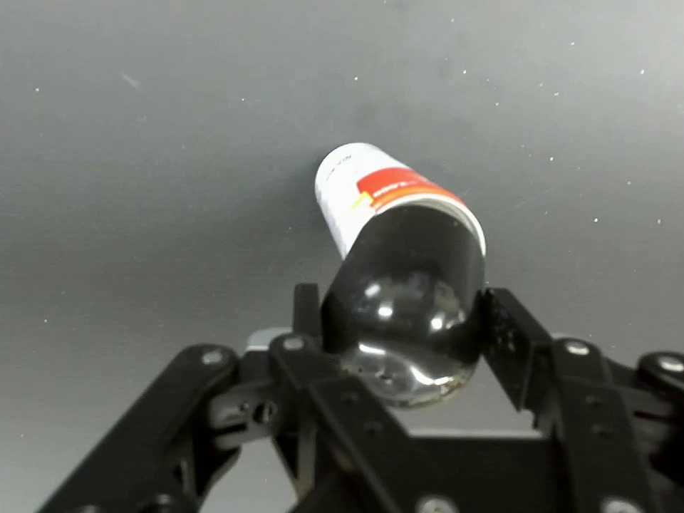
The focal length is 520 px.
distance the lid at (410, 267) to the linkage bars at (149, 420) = 3.5 inches
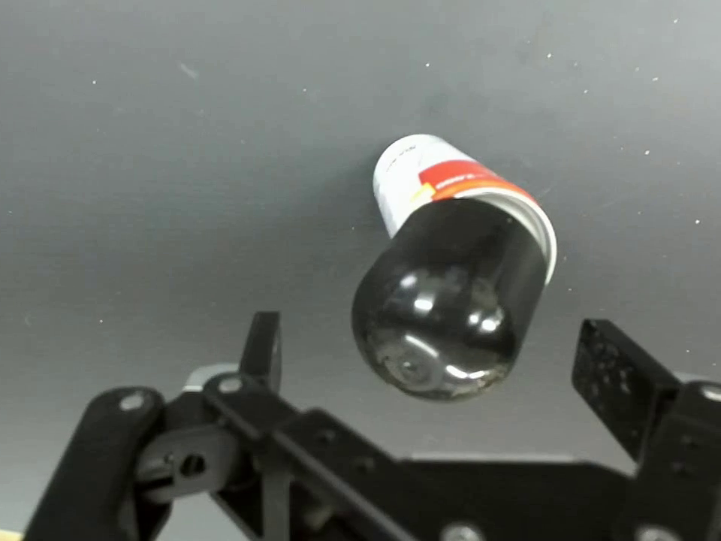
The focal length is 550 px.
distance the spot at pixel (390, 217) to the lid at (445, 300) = 3.9 inches
